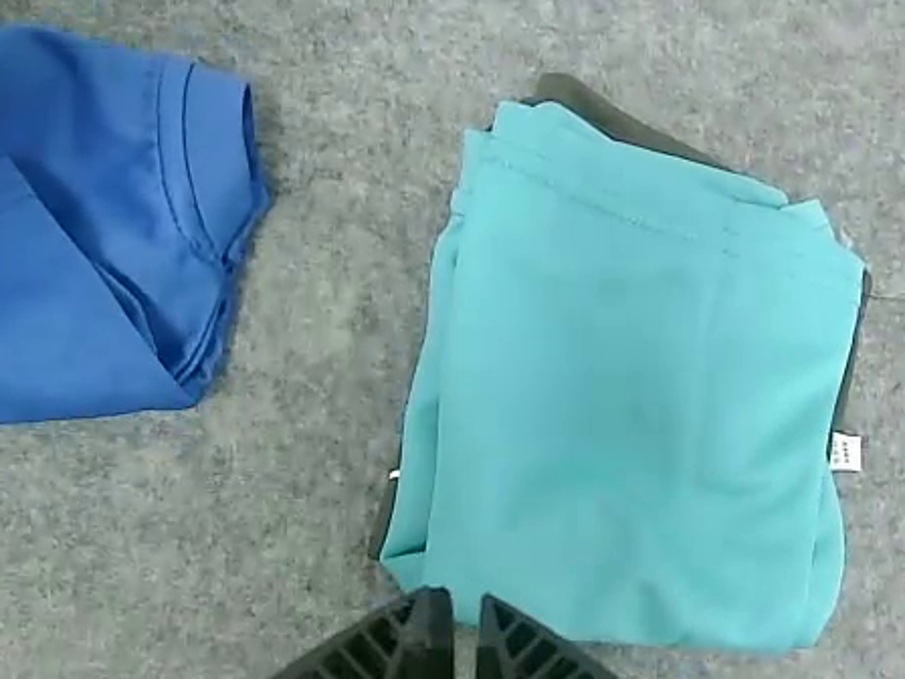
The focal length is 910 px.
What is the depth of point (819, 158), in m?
0.382
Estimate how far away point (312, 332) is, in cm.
31.1
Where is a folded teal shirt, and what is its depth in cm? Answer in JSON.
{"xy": [639, 370], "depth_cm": 30.2}
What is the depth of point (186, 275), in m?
0.290
